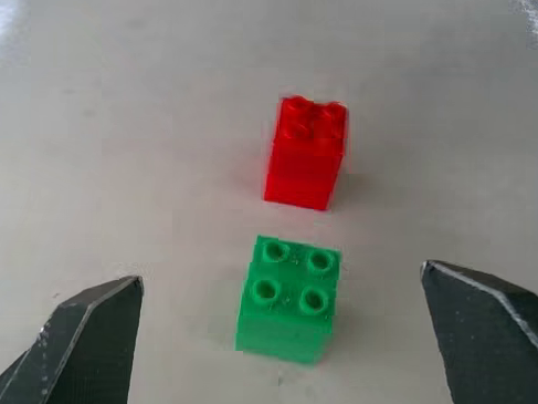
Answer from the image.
* **the green cube at <288, 298> width (real):** 3 cm
* **the red cube at <310, 134> size along longest axis:** 4 cm
* **breadth of the red cube at <310, 134>:** 3 cm
* **distance camera to the green cube at <288, 298>:** 14 cm
